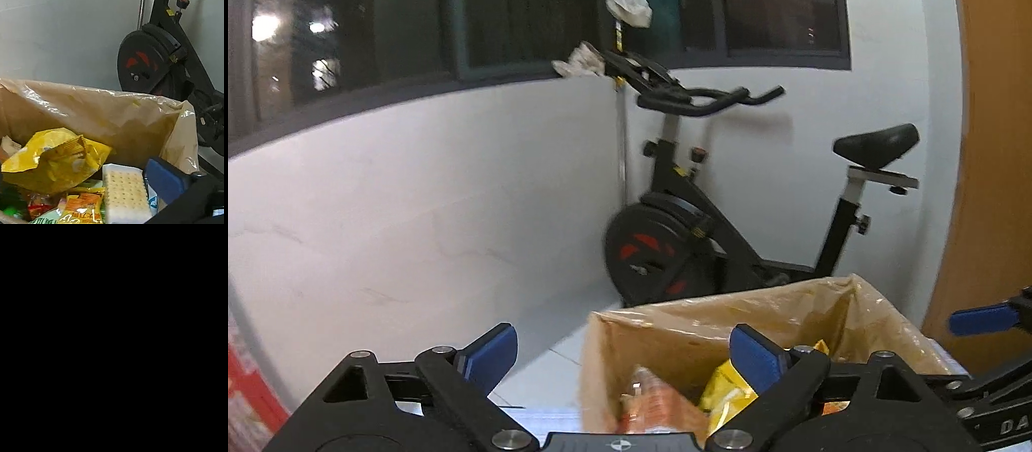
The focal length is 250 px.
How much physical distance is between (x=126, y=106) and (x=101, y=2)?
3.587 feet

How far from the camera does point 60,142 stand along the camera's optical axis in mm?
258

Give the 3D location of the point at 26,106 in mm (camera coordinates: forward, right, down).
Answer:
(351, -120, -8)

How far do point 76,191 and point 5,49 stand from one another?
98.7 centimetres

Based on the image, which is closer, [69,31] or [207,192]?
[207,192]

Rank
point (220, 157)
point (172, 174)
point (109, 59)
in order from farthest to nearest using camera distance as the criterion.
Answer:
point (109, 59)
point (220, 157)
point (172, 174)

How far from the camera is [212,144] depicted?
0.989 m

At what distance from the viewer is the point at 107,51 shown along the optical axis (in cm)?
140.6

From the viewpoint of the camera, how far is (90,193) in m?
0.278

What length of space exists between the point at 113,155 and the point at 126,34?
3.915ft

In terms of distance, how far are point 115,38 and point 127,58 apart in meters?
0.167

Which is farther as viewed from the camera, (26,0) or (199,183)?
(26,0)

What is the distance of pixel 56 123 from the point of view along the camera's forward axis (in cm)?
34.4

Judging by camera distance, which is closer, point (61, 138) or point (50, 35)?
point (61, 138)

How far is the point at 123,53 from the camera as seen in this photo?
1.325 meters

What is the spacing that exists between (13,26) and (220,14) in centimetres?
95.4

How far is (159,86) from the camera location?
3.833 ft

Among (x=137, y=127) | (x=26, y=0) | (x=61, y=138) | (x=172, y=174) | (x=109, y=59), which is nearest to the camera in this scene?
(x=172, y=174)

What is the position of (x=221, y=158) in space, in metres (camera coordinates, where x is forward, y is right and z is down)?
(1.146, 0.532, 0.223)

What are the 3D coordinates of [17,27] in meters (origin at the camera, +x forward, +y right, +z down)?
(1.065, -0.419, -0.383)

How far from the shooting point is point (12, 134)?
38.7 cm

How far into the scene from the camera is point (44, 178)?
26.4 centimetres

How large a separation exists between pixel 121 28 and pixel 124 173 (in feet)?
3.989
